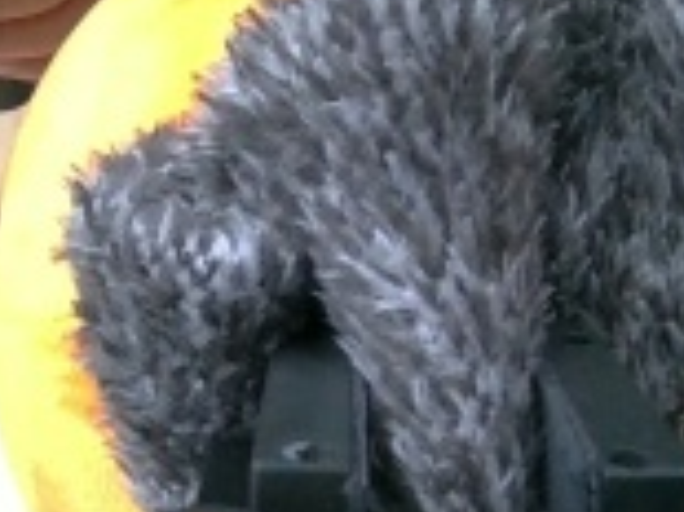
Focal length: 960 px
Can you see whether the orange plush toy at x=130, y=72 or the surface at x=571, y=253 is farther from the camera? the orange plush toy at x=130, y=72
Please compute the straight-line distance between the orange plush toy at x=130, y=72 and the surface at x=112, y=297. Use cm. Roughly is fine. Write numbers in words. six centimetres
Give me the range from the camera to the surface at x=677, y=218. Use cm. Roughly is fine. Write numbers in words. nine centimetres
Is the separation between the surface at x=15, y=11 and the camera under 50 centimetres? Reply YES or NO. YES
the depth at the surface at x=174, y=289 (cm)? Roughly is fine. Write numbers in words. eight centimetres
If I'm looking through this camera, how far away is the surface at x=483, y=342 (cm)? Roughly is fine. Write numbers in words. eight centimetres
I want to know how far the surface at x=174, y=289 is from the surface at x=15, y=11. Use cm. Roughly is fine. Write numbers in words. sixteen centimetres
